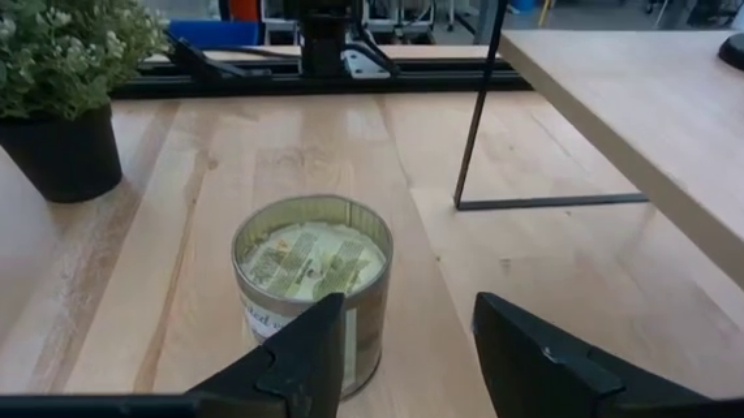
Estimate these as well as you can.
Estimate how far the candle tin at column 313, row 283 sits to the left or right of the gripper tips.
3.7 cm to the left
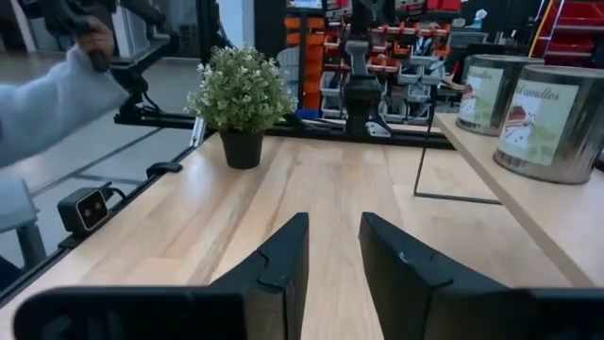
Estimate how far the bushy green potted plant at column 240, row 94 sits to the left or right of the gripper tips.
11.6 cm to the left
